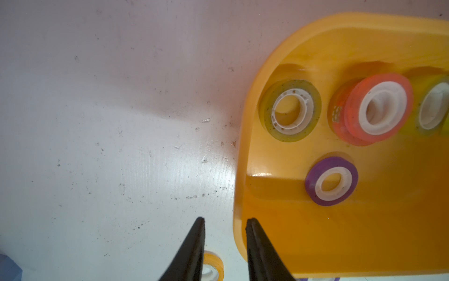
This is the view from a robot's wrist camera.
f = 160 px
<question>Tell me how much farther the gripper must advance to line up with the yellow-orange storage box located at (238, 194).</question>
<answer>Estimated 0.9 centimeters.</answer>
